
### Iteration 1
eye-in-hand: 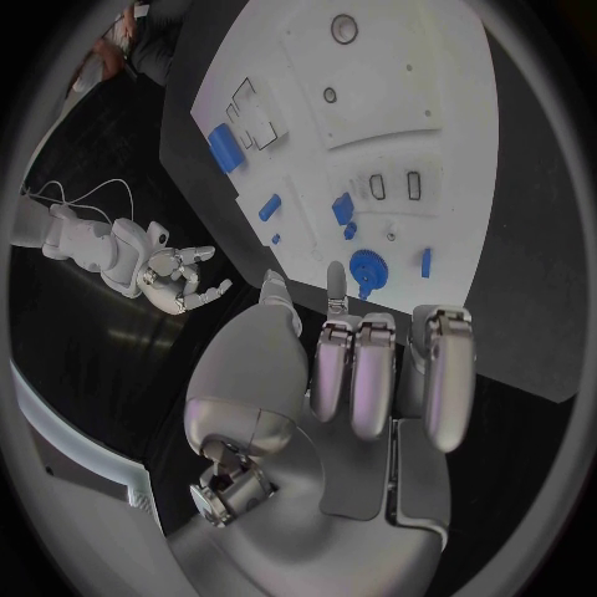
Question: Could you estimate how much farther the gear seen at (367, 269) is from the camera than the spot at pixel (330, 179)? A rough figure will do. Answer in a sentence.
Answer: The gear seen at (367, 269) is more remote from the camera than the spot at pixel (330, 179) by 0.06 meters.

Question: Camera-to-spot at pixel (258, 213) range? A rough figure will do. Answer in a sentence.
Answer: By my estimate, the spot at pixel (258, 213) is 0.29 meters from the camera.

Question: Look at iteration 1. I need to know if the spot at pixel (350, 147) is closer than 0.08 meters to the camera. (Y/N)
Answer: N

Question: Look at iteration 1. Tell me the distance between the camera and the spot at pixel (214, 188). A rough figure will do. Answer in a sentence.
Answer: The spot at pixel (214, 188) appears at a camera distance of 0.34 meters.


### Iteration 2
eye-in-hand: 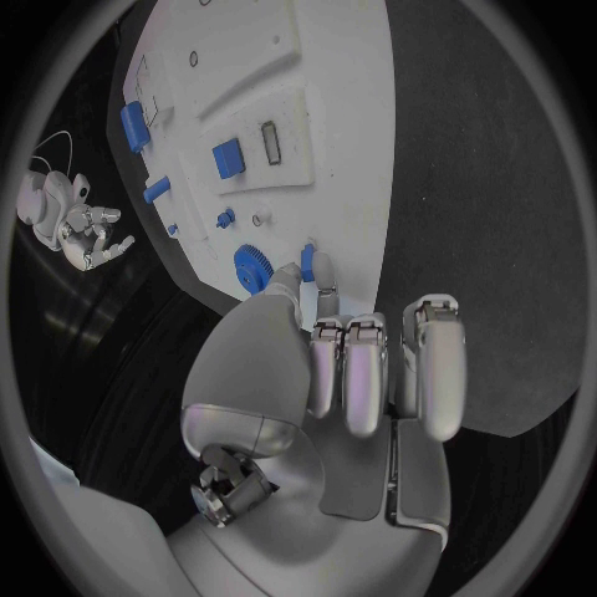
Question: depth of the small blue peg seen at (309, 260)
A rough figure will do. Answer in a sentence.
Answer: In this image, the depth of the small blue peg seen at (309, 260) is roughly 0.13 meters.

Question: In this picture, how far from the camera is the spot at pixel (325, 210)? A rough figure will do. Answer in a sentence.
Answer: The spot at pixel (325, 210) is at a depth of 0.12 meters.


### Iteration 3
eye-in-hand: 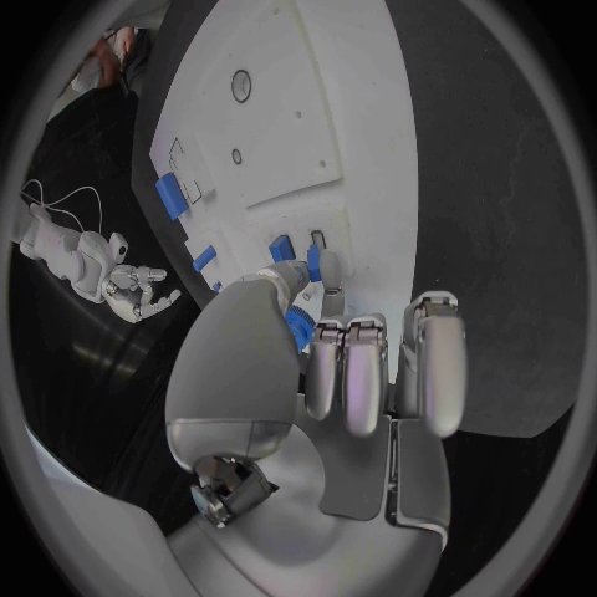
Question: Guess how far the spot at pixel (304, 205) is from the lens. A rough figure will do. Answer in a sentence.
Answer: The spot at pixel (304, 205) is at a depth of 0.13 meters.

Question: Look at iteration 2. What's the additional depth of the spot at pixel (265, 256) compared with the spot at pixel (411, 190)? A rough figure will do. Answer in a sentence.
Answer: The camera's distance to the spot at pixel (265, 256) is greater than its distance to the spot at pixel (411, 190) by 0.10 meters.

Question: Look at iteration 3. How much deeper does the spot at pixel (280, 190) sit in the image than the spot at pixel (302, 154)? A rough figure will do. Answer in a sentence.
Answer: From the camera, the spot at pixel (280, 190) is more distant than the spot at pixel (302, 154) by 0.03 meters.

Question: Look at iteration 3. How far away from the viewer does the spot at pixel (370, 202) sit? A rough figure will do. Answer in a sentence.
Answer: The range from the camera to the spot at pixel (370, 202) is 0.11 meters.

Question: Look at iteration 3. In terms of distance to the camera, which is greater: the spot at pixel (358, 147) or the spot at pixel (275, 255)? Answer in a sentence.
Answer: Comparing how far the spot at pixel (358, 147) and the spot at pixel (275, 255) are from the camera, the farther is the spot at pixel (275, 255).

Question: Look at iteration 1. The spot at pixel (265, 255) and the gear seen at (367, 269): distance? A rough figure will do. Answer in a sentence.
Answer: The distance separating the spot at pixel (265, 255) and the gear seen at (367, 269) is roughly 0.29 meters.

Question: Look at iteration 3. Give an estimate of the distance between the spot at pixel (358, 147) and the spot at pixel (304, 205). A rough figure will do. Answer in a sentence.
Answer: The distance of the spot at pixel (358, 147) from the spot at pixel (304, 205) is about 0.06 meters.

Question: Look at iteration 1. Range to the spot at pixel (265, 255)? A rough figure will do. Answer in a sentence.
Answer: The distance between the lens and the spot at pixel (265, 255) is 0.44 meters.

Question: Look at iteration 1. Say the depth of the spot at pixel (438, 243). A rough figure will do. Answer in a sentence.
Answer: The camera depth at the spot at pixel (438, 243) is 0.15 meters.

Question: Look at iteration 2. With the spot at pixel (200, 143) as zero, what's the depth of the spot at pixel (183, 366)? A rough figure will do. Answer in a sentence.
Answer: Along the optical axis, the spot at pixel (183, 366) lies beyond the spot at pixel (200, 143) by 0.94 meters.

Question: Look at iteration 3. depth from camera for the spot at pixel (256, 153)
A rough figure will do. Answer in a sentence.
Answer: The camera sees the spot at pixel (256, 153) at a depth of 0.11 meters.

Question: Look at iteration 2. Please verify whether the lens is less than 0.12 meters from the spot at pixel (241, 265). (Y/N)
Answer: N

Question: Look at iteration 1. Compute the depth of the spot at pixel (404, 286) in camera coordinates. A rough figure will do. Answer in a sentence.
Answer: From where the picture was taken, the spot at pixel (404, 286) is about 0.23 meters away.

